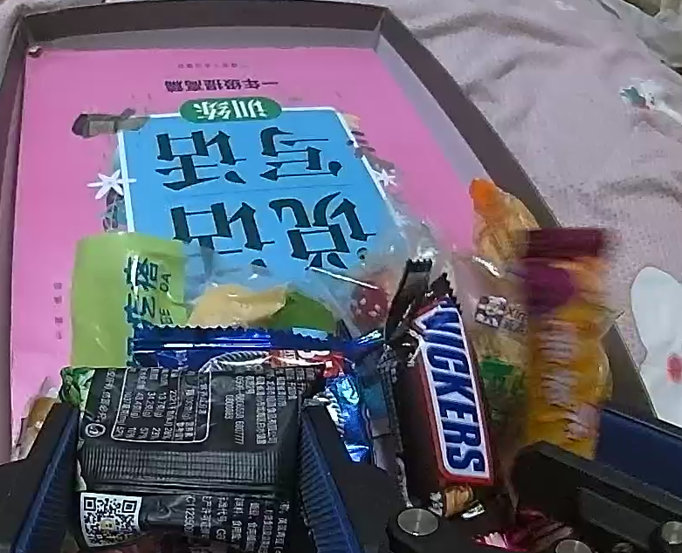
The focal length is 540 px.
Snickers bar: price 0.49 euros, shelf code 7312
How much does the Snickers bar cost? 0.49 euros
Camera-to-bar @ (x=561, y=347) range? Round it. About 13 cm.
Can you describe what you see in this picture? Your gripper is over an open box holding a pile of wrapped snacks, including a Snickers bar, on top of a book with Chinese writing that appears upside down.
How far does the bar @ (x=561, y=347) sit from the black snack packet @ (x=189, y=426)? Round it. About 9 cm.
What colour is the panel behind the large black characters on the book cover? Light blue
Is it the case that the black snack packet @ (x=189, y=426) is closer to the camera than the point at (x=639, y=219)? True or false? True.
From the camera's point of view, is the point at (x=213, y=344) more than 26 cm away? True or false? False.
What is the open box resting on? It is resting on a pale pink fabric that looks like bedding.
